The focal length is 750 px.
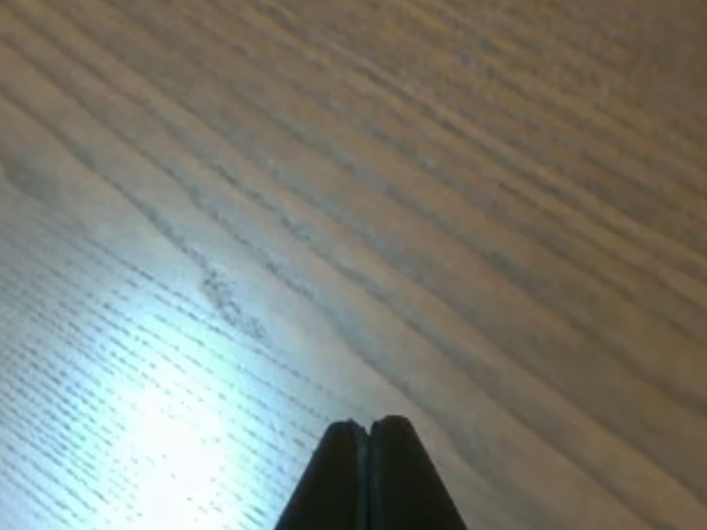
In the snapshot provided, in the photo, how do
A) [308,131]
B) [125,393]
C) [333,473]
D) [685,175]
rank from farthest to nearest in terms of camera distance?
[125,393], [308,131], [685,175], [333,473]

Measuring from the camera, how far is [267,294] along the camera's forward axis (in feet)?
0.78

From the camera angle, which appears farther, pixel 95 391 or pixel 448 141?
pixel 95 391

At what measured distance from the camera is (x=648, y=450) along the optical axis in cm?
21.7

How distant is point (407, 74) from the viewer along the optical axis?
0.720ft

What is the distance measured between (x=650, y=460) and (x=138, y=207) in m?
0.17

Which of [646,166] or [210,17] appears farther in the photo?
[210,17]

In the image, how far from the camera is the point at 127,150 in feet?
0.79

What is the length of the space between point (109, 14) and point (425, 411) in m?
0.16

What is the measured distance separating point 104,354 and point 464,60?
151 millimetres

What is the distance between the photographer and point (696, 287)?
0.21 metres

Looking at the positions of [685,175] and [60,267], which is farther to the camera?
[60,267]

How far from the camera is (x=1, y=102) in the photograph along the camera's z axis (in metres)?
0.25

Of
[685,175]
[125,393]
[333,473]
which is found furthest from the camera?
[125,393]

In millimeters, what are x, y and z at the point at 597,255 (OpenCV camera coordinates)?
(70, -3, 214)

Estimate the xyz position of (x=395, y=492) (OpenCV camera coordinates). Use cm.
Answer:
(0.4, 2.3, 7.7)

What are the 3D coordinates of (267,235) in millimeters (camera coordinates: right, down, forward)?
(-27, -10, 234)

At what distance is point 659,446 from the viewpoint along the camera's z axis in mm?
216

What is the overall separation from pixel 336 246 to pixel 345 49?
0.198 feet

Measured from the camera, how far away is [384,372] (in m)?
0.23

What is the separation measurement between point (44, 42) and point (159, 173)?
0.199 ft

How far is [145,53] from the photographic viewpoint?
9.32 inches

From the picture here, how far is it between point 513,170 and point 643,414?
0.259ft
